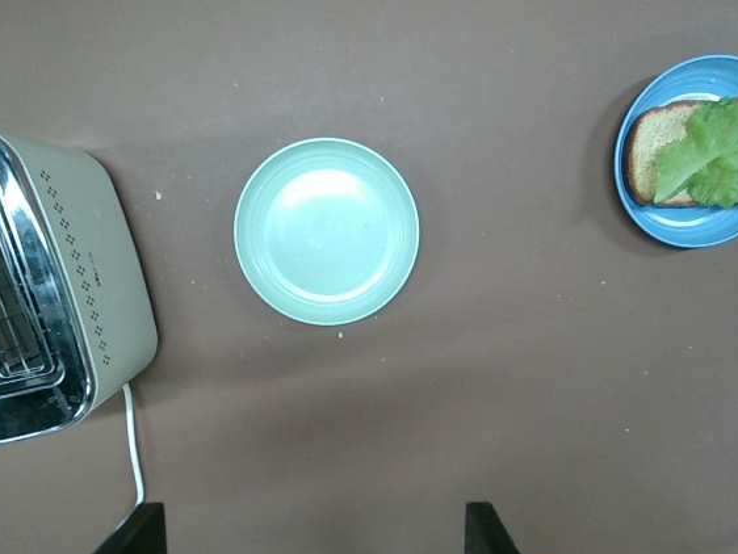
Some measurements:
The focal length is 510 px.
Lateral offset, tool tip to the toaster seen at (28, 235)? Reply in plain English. To be in line with the toaster seen at (28, 235), the fingertips should slide 0.234 m left.
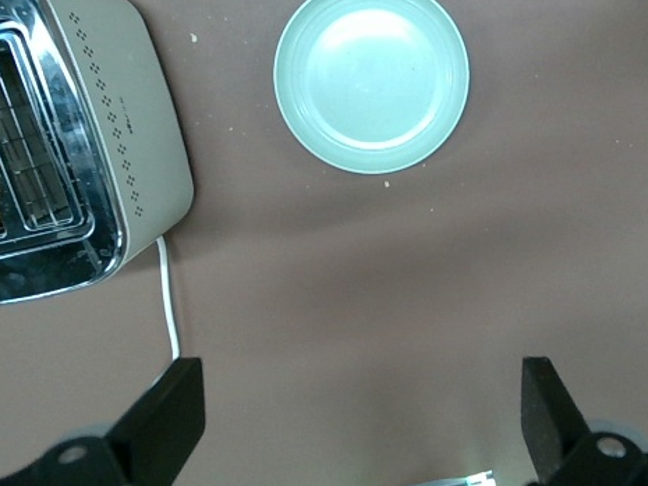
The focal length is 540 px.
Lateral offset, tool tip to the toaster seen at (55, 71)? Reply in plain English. To be in line with the toaster seen at (55, 71), the fingertips should slide 0.238 m left.
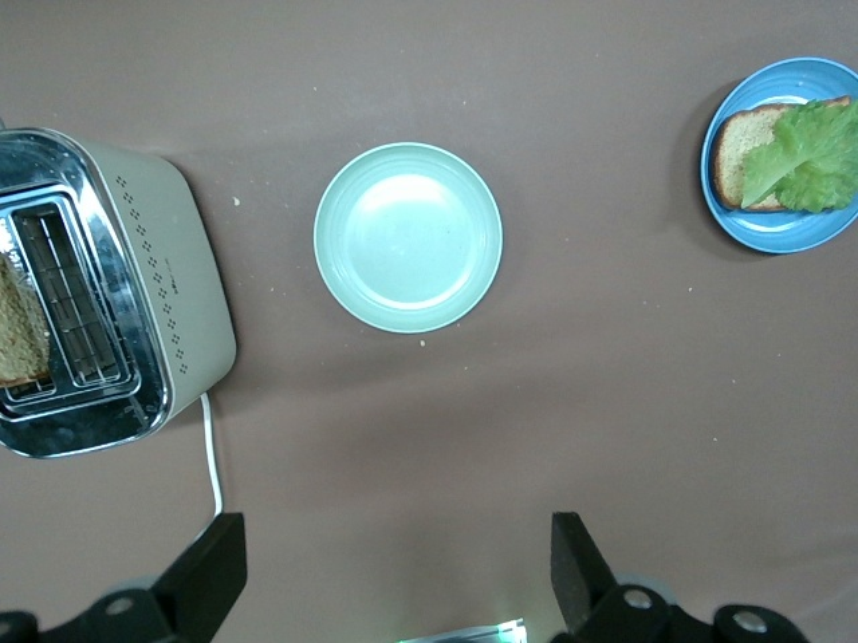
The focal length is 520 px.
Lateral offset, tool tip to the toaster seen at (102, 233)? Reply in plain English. To be in line with the toaster seen at (102, 233), the fingertips should slide 0.237 m left.
